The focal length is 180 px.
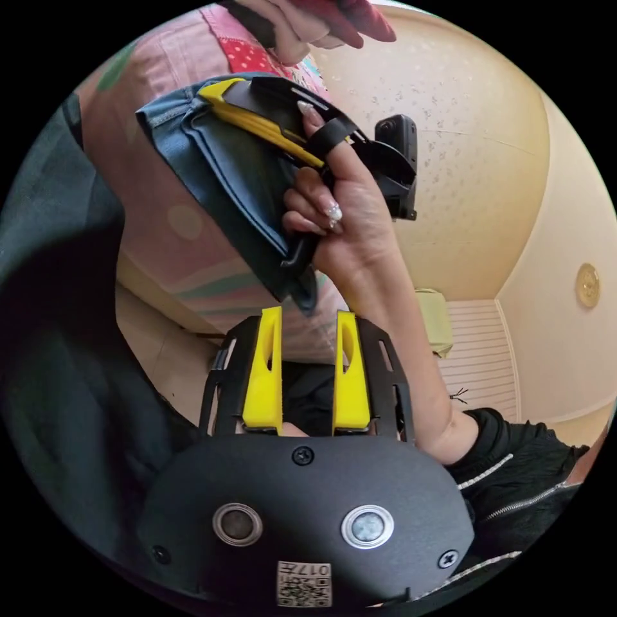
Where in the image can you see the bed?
[160, 218]

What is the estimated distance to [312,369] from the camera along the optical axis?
2.181 feet

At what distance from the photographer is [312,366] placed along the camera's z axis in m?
0.676

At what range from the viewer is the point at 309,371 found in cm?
66.1

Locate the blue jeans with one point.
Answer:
[241,186]
